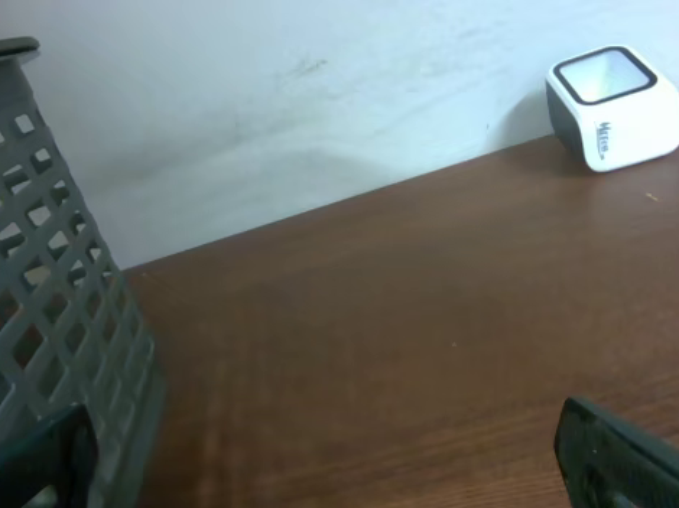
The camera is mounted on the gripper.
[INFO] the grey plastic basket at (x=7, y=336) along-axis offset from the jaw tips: 12.3cm
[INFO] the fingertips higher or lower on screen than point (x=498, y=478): Higher
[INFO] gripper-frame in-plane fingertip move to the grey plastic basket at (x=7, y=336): Left by 16.2cm, down by 6.6cm
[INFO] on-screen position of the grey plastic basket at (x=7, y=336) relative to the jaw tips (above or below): Above
